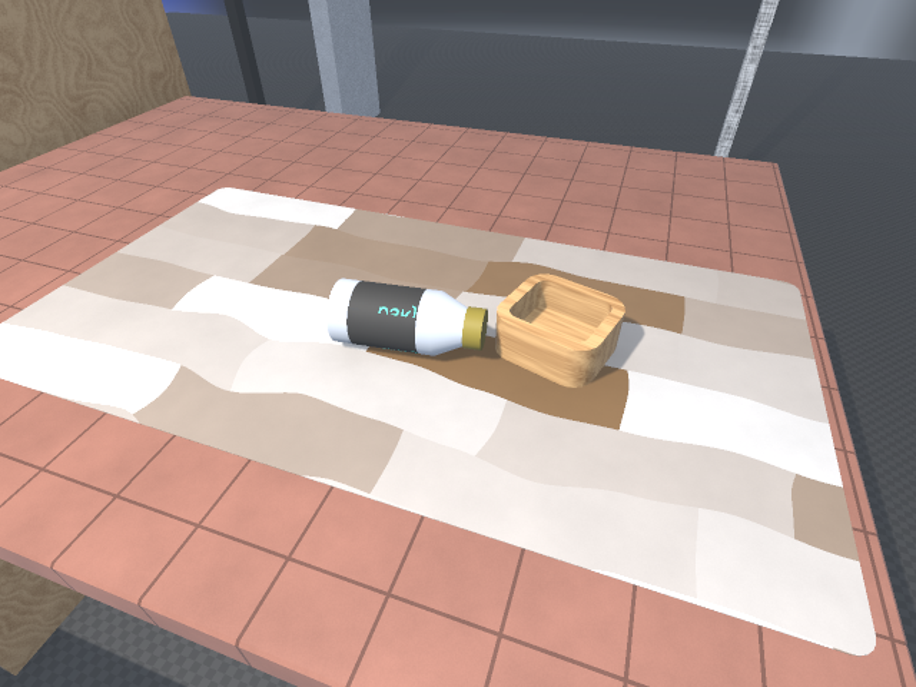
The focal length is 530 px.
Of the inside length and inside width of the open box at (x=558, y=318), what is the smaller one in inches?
2.1 inches

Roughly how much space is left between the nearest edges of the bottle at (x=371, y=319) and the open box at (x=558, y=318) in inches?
0.3 inches

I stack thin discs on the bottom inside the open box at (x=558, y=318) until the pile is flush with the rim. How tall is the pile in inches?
1.0 inches

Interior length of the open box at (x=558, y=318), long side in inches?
2.4 inches

